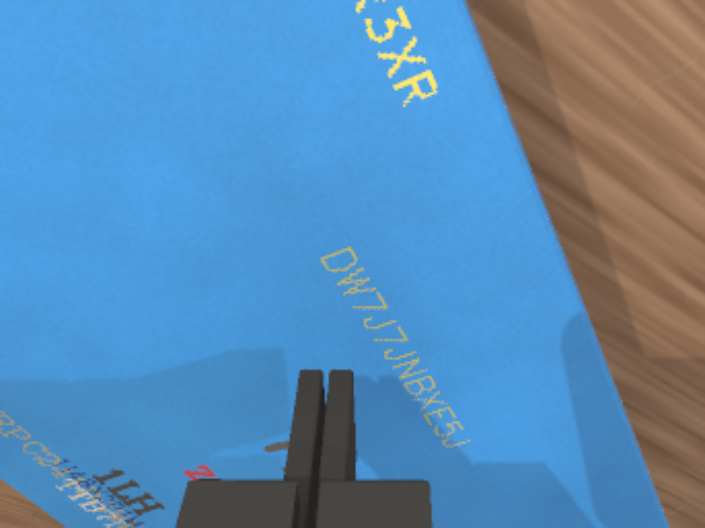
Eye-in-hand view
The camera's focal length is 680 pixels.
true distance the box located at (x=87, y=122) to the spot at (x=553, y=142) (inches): 4.1
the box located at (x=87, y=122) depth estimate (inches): 3.8
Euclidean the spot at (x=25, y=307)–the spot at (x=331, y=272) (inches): 2.0
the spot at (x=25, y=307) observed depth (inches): 4.6
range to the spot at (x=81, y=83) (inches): 3.6
